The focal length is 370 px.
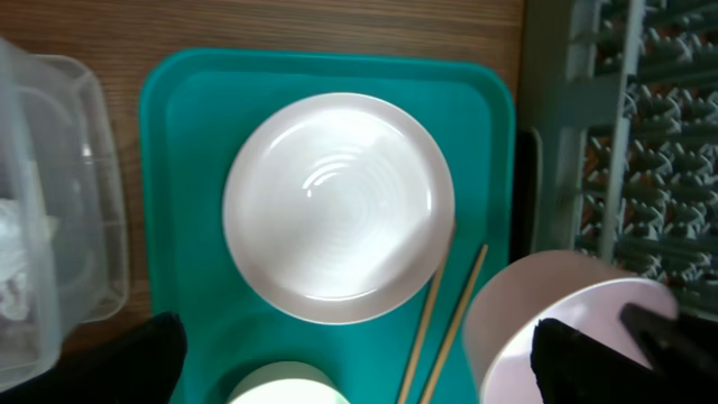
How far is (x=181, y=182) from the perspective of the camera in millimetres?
278

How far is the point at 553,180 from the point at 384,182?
0.458ft

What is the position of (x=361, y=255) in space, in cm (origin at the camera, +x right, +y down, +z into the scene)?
(0.1, 4.5, 31.5)

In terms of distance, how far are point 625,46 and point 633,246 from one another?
213 millimetres

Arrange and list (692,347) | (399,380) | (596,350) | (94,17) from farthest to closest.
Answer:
1. (399,380)
2. (94,17)
3. (692,347)
4. (596,350)

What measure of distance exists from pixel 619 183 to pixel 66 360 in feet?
1.408

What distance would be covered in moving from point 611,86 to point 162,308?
0.365 meters

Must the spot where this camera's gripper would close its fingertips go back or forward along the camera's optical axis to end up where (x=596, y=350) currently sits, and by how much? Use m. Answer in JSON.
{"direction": "back", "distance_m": 0.022}

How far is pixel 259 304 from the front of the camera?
30.4 cm

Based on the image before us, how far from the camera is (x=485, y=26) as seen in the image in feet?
1.060

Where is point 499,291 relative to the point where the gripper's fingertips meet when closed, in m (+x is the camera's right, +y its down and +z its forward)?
(0.083, 0.018, 0.118)

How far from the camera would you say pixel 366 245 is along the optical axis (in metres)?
0.315

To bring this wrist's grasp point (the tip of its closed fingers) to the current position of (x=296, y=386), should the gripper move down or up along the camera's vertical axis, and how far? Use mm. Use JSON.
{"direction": "down", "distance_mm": 104}

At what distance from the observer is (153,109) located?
0.259m

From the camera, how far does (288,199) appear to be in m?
0.295

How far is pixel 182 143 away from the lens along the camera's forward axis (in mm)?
275

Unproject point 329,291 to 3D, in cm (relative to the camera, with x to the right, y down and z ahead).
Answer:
(-2.6, 7.5, 31.1)

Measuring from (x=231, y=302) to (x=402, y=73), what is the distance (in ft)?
0.774

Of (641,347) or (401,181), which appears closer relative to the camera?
(641,347)

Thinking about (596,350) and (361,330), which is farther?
(361,330)

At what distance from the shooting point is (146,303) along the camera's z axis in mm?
285

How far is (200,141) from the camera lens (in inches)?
10.92

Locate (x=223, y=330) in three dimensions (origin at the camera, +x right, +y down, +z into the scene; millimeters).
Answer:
(-113, 105, 300)

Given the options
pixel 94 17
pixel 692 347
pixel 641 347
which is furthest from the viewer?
pixel 94 17

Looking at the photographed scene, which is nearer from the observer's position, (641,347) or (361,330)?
(641,347)

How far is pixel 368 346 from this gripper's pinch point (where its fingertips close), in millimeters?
255

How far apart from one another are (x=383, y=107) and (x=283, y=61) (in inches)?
3.29
